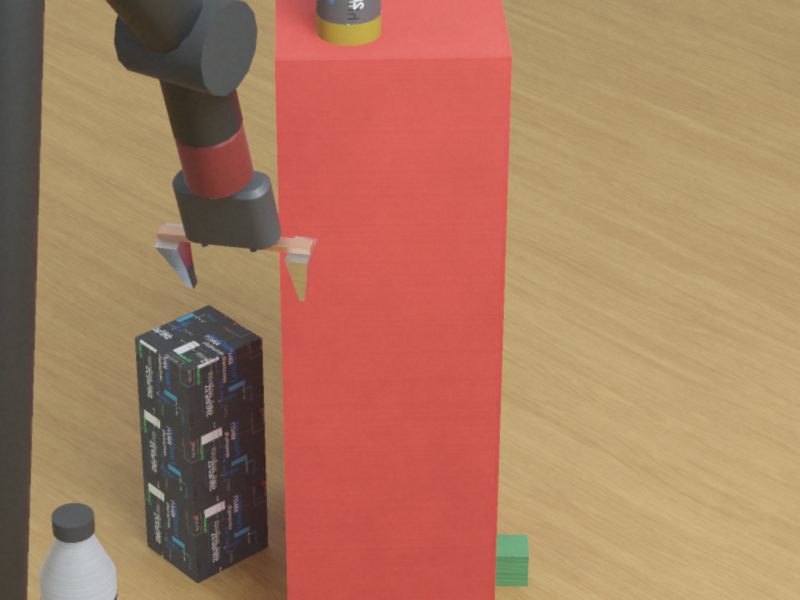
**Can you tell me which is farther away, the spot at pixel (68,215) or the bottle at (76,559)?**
It's the spot at pixel (68,215).

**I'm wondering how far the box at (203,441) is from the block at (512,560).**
That's roughly 0.26 meters.

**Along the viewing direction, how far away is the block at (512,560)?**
Somewhere near 1.91 meters.

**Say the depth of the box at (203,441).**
Maybe 1.86 meters.

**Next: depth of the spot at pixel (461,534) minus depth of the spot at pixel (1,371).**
It's 0.41 meters deeper.

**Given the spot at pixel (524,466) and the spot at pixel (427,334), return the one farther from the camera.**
The spot at pixel (524,466) is the farther one.

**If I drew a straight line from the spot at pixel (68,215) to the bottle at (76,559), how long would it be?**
Straight line: 0.77 meters.

